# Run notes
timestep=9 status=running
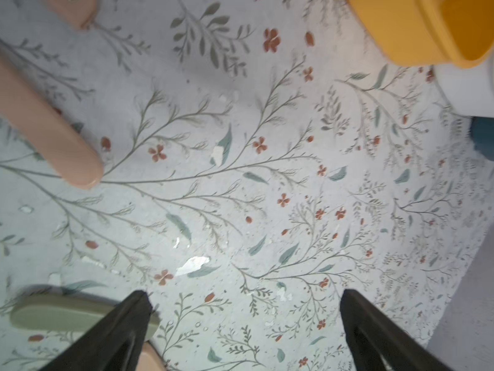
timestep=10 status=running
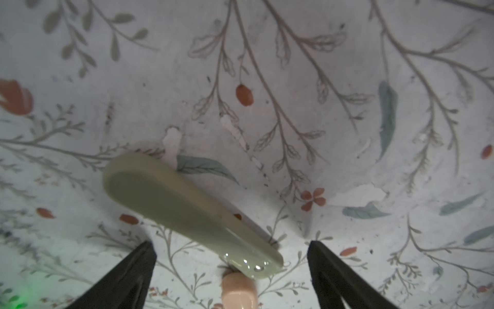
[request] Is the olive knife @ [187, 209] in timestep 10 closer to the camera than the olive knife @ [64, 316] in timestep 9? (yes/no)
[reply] Yes
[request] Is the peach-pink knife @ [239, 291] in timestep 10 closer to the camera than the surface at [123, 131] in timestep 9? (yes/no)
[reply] Yes
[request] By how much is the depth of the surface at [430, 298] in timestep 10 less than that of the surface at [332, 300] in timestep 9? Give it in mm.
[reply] 155mm
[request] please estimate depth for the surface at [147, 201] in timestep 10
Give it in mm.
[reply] 73mm
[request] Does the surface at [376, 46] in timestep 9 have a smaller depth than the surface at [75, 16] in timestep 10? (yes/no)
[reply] No
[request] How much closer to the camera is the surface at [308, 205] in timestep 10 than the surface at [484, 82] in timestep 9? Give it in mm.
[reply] 135mm
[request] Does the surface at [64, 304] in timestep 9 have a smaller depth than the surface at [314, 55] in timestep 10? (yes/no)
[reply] No
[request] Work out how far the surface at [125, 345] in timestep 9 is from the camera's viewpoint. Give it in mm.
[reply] 81mm
